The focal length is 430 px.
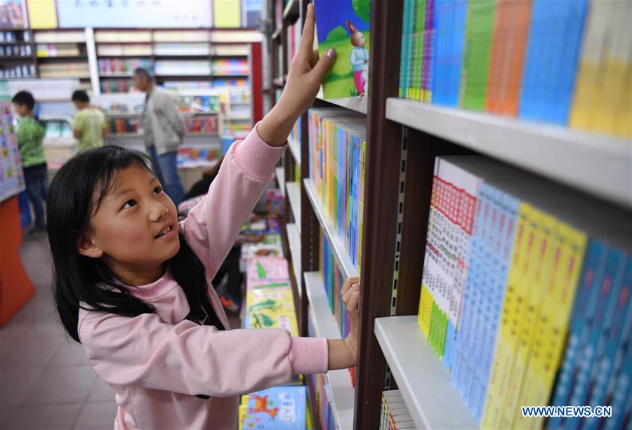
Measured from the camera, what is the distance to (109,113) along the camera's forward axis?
19.4 ft

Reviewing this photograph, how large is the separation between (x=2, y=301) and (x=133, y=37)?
269 inches

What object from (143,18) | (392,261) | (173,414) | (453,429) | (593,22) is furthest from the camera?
(143,18)

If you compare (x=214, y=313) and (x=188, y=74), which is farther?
(x=188, y=74)

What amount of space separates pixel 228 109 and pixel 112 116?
185 cm

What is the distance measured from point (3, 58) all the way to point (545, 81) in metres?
10.3

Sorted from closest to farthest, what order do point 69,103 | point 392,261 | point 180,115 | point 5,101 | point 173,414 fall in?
point 392,261, point 173,414, point 5,101, point 180,115, point 69,103

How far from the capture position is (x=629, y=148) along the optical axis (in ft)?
0.93

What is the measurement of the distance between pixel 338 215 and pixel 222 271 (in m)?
2.12

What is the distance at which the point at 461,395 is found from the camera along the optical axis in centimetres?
64

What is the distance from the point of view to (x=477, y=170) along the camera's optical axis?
59cm

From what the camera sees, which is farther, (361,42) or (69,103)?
(69,103)

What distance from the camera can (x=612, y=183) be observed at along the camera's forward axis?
0.93 feet

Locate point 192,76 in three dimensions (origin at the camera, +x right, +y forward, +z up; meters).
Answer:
(-2.47, 8.67, 2.77)

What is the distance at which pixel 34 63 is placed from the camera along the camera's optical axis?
27.2 feet

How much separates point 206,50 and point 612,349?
9.09m

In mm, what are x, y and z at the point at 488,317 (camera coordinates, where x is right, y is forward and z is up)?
(219, 552, -130)

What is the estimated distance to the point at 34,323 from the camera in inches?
122

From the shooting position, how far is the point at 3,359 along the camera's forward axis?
8.86 ft

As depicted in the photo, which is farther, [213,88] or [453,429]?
[213,88]

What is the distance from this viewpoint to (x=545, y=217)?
0.43 metres

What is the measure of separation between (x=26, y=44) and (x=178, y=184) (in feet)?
18.8

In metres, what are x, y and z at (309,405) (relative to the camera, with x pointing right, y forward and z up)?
(-0.03, 2.00, -0.88)
